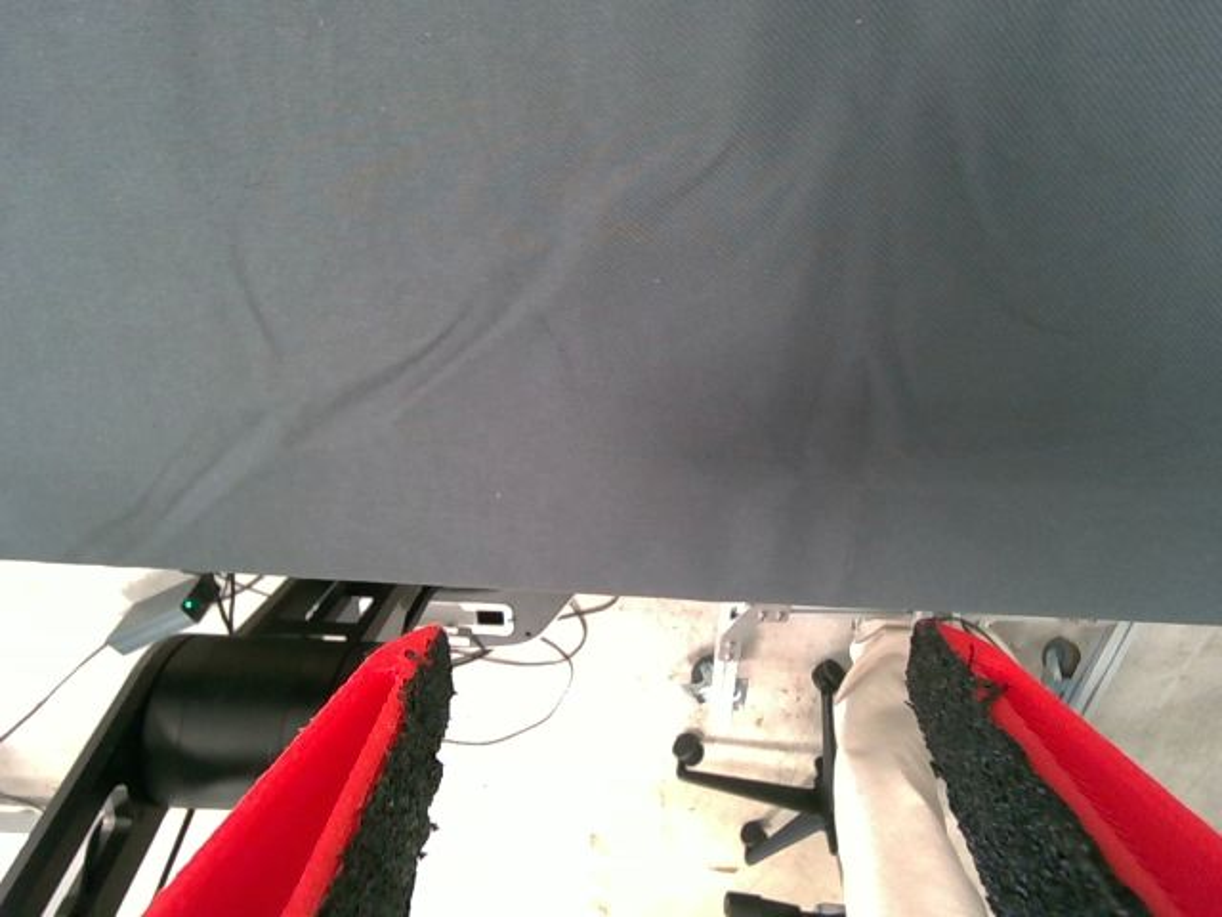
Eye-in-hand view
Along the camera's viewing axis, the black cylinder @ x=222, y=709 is 49.4 centimetres out.
